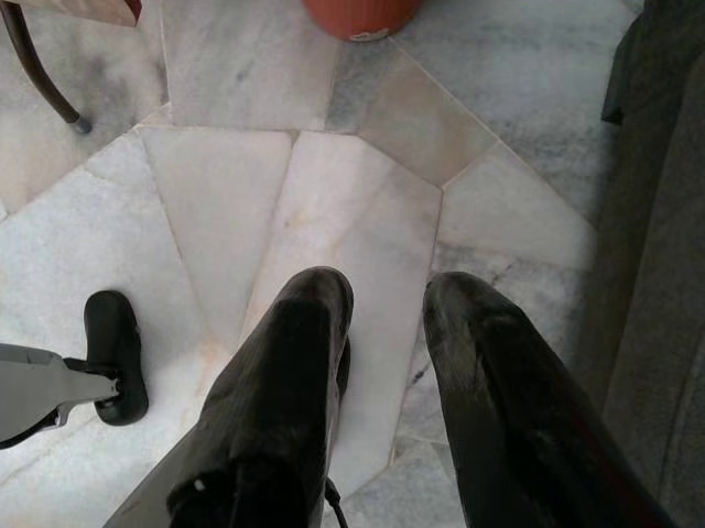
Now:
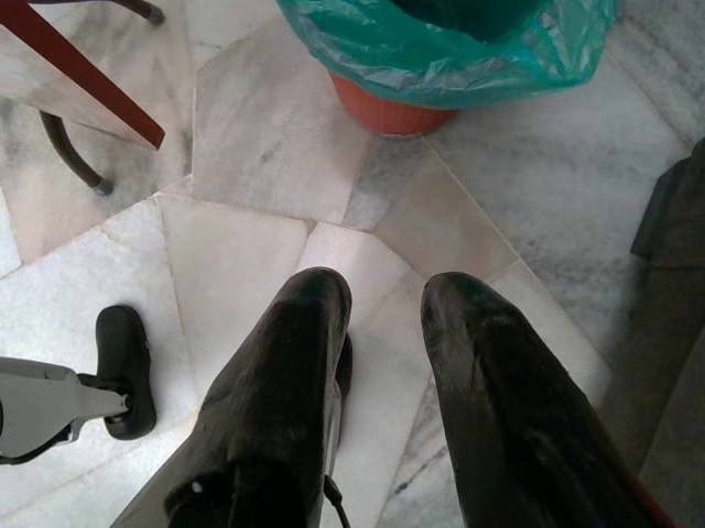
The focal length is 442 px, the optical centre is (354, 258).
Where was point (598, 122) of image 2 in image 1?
[553, 3]
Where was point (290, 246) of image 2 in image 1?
[276, 159]
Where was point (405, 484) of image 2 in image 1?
[423, 372]
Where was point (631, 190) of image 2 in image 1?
[594, 62]
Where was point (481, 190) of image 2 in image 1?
[453, 81]
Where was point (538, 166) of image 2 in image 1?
[503, 51]
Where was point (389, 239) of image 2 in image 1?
[371, 138]
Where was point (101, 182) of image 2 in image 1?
[79, 119]
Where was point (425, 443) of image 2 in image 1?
hidden
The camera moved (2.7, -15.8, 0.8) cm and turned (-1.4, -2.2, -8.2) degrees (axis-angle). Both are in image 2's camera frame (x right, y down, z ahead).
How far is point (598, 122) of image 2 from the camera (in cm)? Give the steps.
In image 1: (553, 3)
Lens distortion: small
Without the rotation = (553, 3) rotated by (1.4, 2.2, 8.2) degrees = (613, 17)
Parallax in y = 17 - 122 = -105 px
Pixels from centre = 17 - 258 = -241 px
Depth = (focal length * move down - pixels from centre * move ahead) / parallax = (442 * (-15.8) - (-241) * 0.8) / (-105) = (-6983.6 - (-192.8)) / (-105) = -6790.8 / (-105) = 64.7 cm
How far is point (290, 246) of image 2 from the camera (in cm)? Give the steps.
In image 1: (276, 159)
Lens distortion: small
Without the rotation = (276, 159) rotated by (1.4, 2.2, 8.2) degrees = (309, 139)
Parallax in y = 139 - 246 = -107 px
Pixels from centre = 139 - 258 = -119 px
Depth = (focal length * move down - pixels from centre * move ahead) / parallax = (442 * (-15.8) - (-119) * 0.8) / (-107) = (-6983.6 - (-95.2)) / (-107) = -6888.4 / (-107) = 64.4 cm
